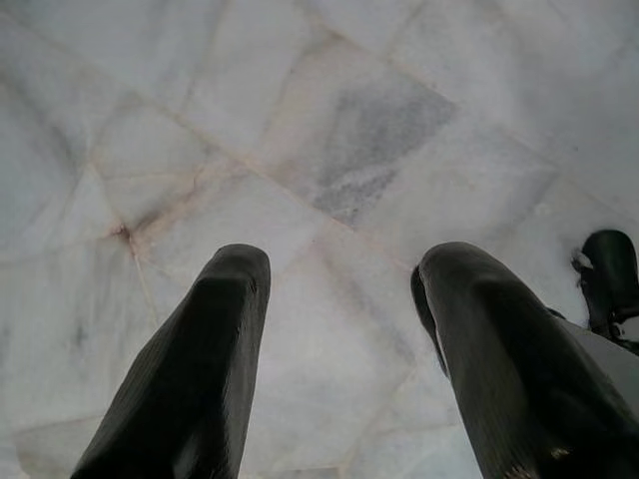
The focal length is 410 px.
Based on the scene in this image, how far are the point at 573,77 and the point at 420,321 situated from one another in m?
0.43

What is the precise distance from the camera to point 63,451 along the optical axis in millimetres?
767

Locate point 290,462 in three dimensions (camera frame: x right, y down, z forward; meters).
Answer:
(-0.057, 0.380, 0.689)

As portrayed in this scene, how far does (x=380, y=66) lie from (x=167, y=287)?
514 millimetres

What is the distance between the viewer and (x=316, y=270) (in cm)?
66.5

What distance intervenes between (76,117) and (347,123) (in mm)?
494

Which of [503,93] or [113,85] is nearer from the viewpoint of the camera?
[503,93]

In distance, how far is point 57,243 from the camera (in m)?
0.74

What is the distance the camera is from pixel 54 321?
2.462 feet

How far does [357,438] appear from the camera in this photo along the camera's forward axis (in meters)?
0.67

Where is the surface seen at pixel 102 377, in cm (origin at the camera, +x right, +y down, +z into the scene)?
(-40.6, 25.5, 74.3)

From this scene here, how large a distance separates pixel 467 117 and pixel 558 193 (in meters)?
0.18

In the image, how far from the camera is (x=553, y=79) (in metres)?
0.60

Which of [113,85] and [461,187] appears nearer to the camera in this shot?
[461,187]

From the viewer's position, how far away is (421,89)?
62.9 centimetres

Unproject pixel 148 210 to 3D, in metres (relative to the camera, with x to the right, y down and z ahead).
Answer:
(-0.304, -0.050, 0.705)

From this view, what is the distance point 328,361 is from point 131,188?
1.488ft

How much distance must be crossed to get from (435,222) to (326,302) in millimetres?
216

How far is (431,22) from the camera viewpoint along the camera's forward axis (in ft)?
2.04

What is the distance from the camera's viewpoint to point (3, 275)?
76.1 cm

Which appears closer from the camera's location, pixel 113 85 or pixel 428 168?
pixel 428 168
